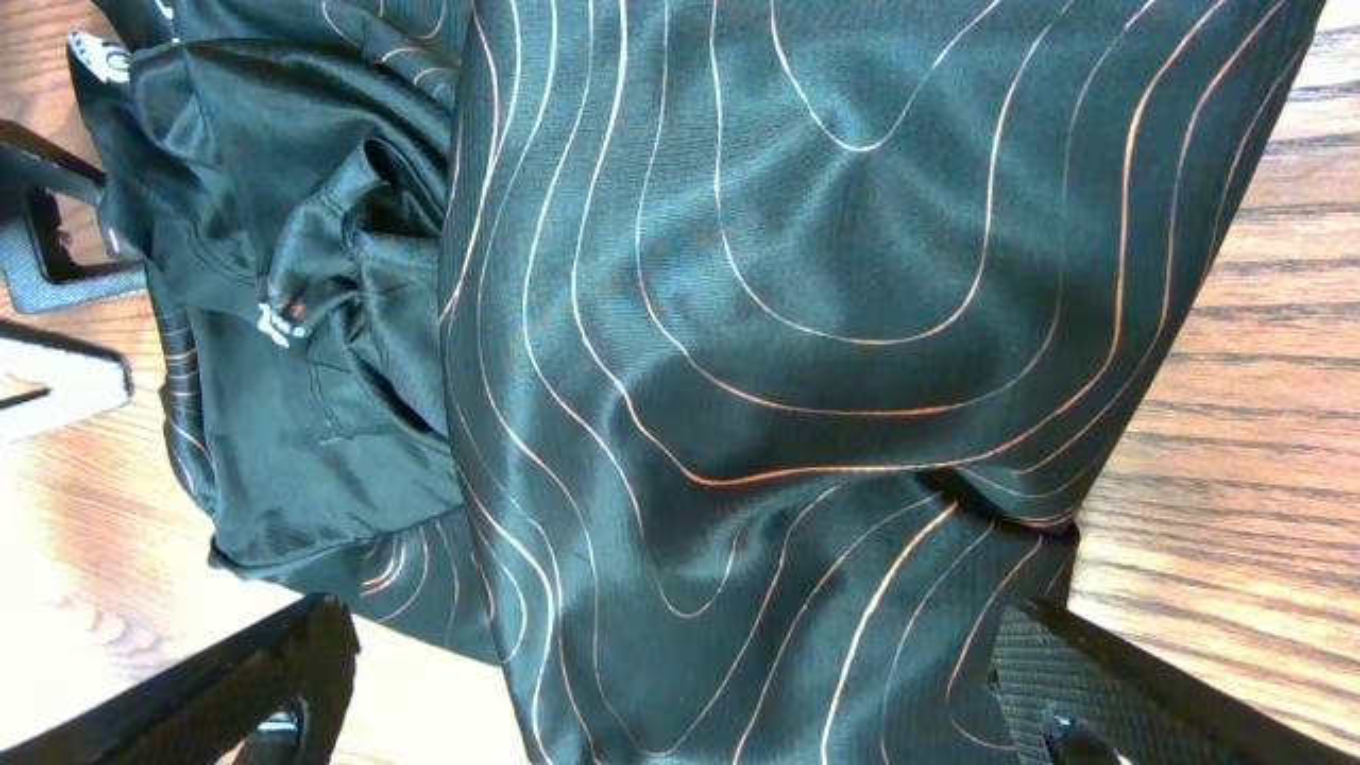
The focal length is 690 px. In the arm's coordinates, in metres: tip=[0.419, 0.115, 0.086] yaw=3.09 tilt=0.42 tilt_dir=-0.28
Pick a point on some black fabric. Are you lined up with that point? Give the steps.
Black fabric: at (814, 232)
Where the gripper would land: (790, 455)
Error right in the image ≈ 0.003 m
Error up in the image ≈ 0.047 m
Image right, in the arm's axes = (cos(yaw), sin(yaw)) = (cos(3.09), sin(3.09)) = (-0.999, 0.052)
Image up, in the arm's axes = (-sin(yaw), cos(yaw)) = (-0.052, -0.999)
Move = error right × image right + error up × image up = 0.003 × (-0.999, 0.052) + 0.047 × (-0.052, -0.999) = (-0.005, -0.047) m
New position = tip + move = (0.419, 0.115) + (-0.005, -0.047) = (0.414, 0.068) m
Distance to move = √((-0.005)² + (-0.047)²) = 0.047 m
Lined up (within 0.02 m)? 0.047 ≥ 0.02, so no
